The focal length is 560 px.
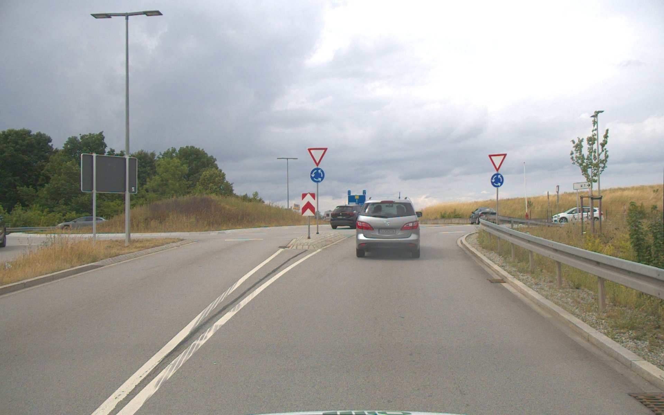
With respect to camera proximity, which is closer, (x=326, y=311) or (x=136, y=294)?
(x=326, y=311)

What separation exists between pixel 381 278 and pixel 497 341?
5.08 m

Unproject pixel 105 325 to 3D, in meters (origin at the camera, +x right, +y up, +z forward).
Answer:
(-2.92, -1.46, 7.03)

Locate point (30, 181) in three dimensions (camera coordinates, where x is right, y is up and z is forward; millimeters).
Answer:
(-41797, 2907, 76040)

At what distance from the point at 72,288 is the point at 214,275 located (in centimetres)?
291

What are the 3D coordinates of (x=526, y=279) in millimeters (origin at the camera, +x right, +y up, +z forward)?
(3710, -1400, 10936)

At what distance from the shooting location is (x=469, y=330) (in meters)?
6.95

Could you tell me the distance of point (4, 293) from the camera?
8.99 meters

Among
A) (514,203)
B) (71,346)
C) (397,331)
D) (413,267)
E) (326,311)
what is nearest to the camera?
(71,346)

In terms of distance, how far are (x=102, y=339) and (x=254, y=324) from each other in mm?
1790

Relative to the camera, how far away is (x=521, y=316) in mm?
7761

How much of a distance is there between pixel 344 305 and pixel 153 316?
2.75 metres

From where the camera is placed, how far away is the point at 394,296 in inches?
367

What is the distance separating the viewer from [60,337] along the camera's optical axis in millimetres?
6293

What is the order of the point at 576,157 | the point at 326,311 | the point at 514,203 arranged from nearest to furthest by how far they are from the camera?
the point at 326,311 → the point at 576,157 → the point at 514,203

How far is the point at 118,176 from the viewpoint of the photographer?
17517 mm

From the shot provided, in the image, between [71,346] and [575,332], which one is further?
[575,332]

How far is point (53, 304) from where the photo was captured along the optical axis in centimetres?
834

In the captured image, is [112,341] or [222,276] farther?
[222,276]

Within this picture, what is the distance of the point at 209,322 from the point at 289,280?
3.87 metres

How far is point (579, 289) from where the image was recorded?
987cm

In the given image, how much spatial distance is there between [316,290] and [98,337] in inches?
166

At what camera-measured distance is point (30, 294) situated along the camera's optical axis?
9347 mm
